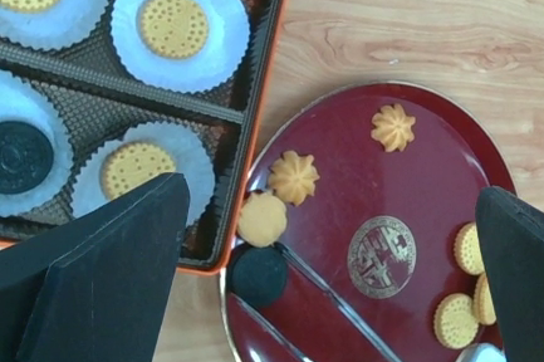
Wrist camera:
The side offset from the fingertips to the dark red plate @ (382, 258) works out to 4.3 centimeters to the right.
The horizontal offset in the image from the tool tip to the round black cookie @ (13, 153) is 19.8 centimeters to the left.
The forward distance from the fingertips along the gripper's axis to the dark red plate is 13.1 centimeters.
